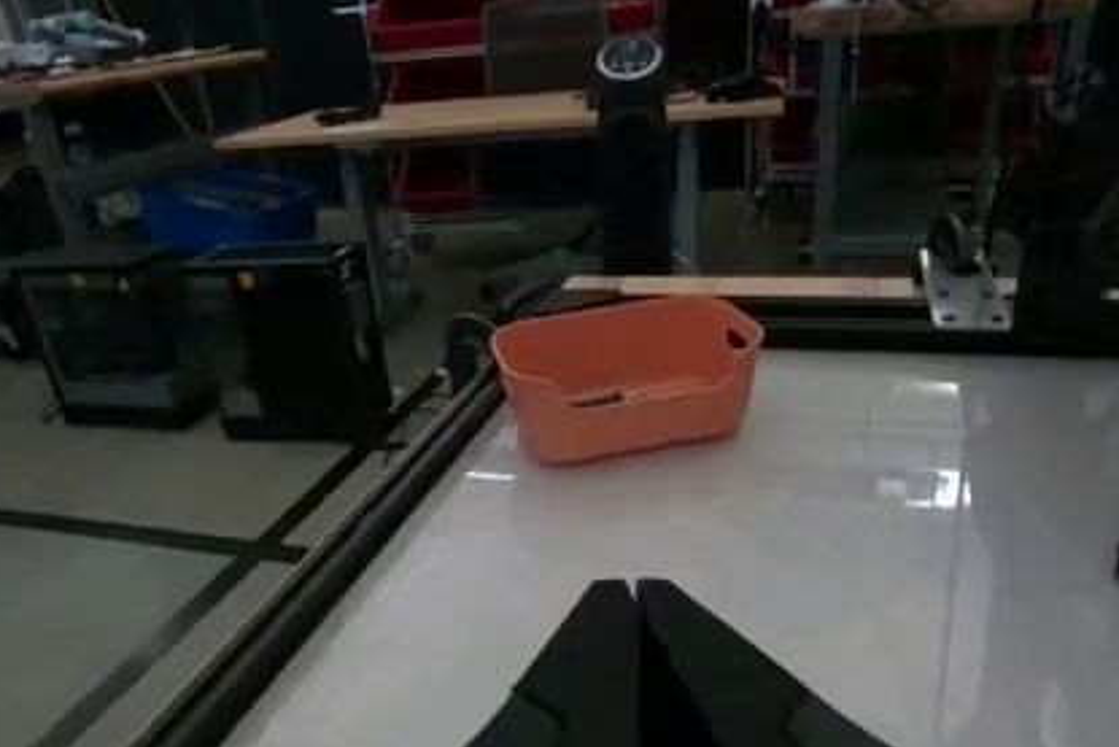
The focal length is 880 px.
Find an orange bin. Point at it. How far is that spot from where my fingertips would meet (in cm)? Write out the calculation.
Where the fingertips would meet: at (626, 622), depth ≈ 11.0 cm
Orange bin: at (626, 376), depth ≈ 58.2 cm
Forward = object depth − fingertip depth = 58.2 − 11.0 = 47.2 cm
Right of the fingertips ≈ 4.4 cm
Down from the fingertips ≈ -8.1 cm
Distance = √(forward² + right² + down²) = √(47.2² + 4.4² + (-8.1)²) = 48.1 cm
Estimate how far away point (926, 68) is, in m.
2.965
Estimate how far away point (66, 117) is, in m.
3.374
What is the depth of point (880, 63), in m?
2.994
